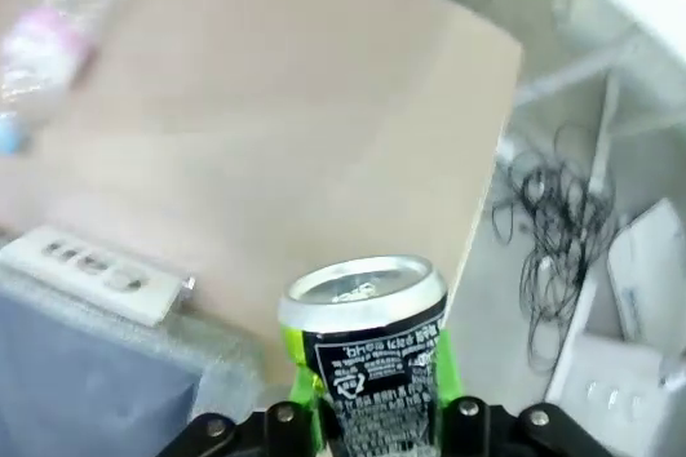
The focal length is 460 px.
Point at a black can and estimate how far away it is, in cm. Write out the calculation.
Pixel: (371, 380)
Edges: (293, 397), (454, 377)
Size in pixels = √((454 − 293)² + (397 − 377)²) = 162 px
True size ≈ 4.4 cm
Distance from the camera = focal length × true size ÷ size in pixels = 460 × 4.4 ÷ 162 = 12.5 cm
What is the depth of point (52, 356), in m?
0.27
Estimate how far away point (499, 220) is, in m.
1.35
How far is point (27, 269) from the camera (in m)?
0.21
